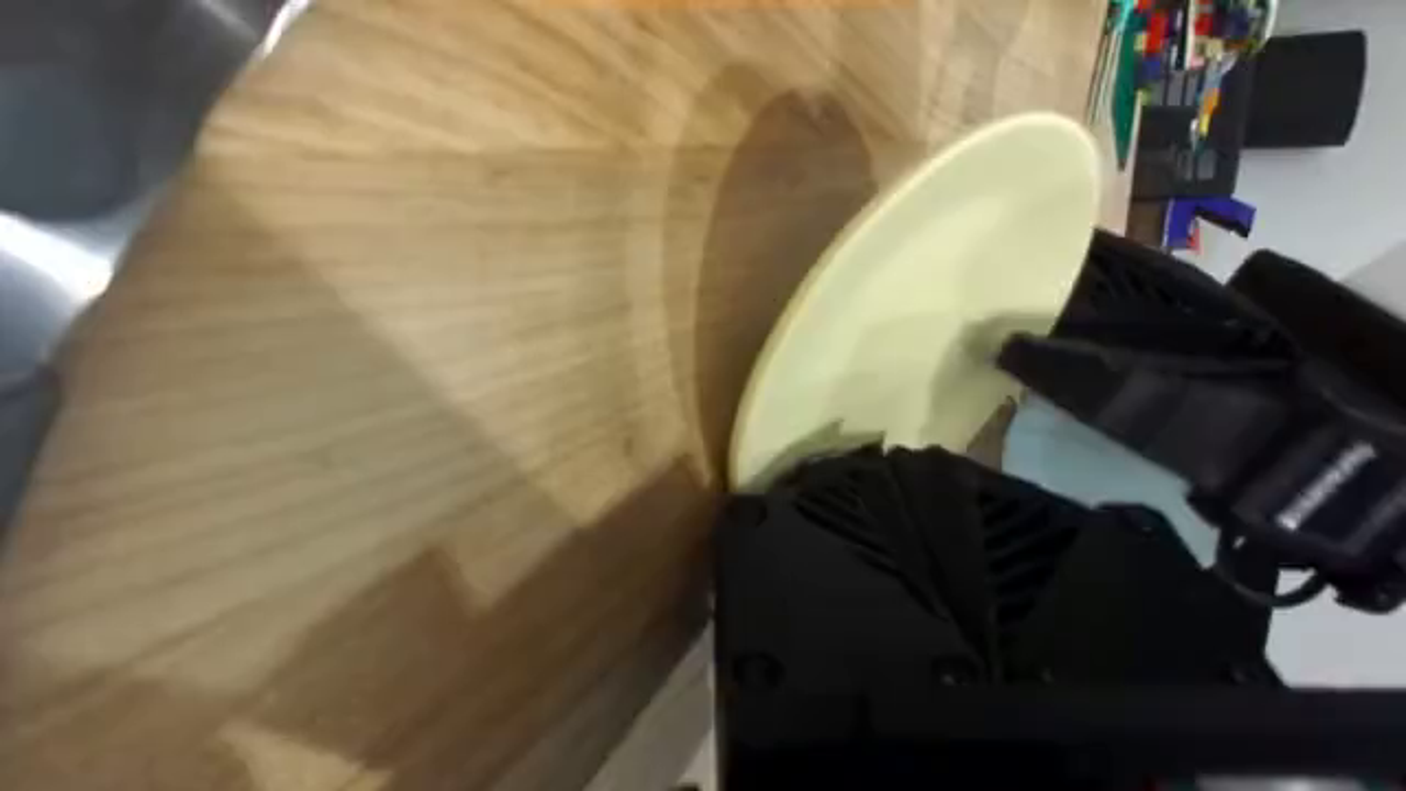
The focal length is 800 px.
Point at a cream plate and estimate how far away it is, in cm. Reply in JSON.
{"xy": [950, 266], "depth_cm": 17.8}
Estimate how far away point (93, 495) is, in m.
0.071
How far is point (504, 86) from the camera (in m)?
0.104
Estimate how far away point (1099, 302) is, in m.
0.229
